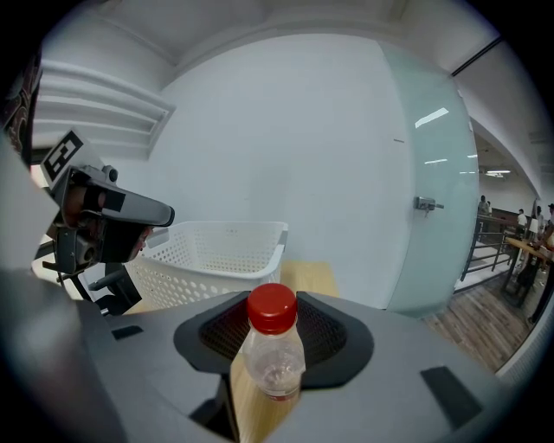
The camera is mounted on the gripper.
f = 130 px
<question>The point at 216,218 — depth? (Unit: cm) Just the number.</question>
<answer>98.7</answer>
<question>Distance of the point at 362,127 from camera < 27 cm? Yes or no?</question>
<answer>no</answer>
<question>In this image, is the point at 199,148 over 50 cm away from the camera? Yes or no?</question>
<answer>yes</answer>
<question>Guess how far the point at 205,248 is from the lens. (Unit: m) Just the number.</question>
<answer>0.420</answer>
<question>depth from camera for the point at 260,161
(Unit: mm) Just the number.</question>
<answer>816</answer>
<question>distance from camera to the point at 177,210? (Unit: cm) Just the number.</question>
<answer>107.5</answer>
